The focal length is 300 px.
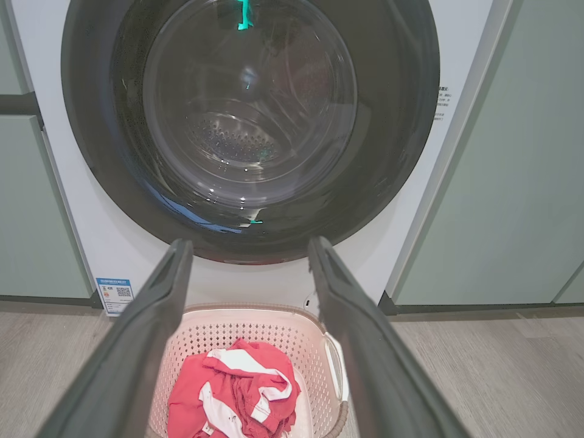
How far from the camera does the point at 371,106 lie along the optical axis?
415mm

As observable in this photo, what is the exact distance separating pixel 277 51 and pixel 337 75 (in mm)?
89

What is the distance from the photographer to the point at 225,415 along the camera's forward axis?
18.17 inches

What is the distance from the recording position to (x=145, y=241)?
1.733 feet

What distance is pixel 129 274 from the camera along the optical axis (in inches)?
22.52

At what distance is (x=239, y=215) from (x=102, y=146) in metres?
0.23

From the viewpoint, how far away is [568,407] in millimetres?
644

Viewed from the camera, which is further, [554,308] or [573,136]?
[554,308]

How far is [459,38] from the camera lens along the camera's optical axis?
0.40 metres

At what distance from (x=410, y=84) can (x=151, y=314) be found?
0.42 meters

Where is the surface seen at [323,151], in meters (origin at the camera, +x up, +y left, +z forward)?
(0.107, -0.048, 0.479)

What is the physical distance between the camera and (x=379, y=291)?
2.191 feet

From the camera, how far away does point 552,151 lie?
529 mm

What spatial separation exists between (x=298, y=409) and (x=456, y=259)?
0.43m

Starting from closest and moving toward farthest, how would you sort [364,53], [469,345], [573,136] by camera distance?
1. [364,53]
2. [573,136]
3. [469,345]

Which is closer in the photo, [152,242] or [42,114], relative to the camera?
[42,114]

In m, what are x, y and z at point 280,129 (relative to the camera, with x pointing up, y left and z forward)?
(0.139, 0.019, 0.466)

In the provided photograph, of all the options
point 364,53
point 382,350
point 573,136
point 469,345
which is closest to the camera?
point 382,350

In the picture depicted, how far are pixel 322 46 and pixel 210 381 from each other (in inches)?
22.08

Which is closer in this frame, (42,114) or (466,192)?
(42,114)

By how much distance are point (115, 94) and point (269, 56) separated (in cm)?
21.4

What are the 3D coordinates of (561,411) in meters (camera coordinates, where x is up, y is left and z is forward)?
(-0.390, -0.544, 0.637)

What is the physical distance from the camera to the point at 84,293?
59.5cm
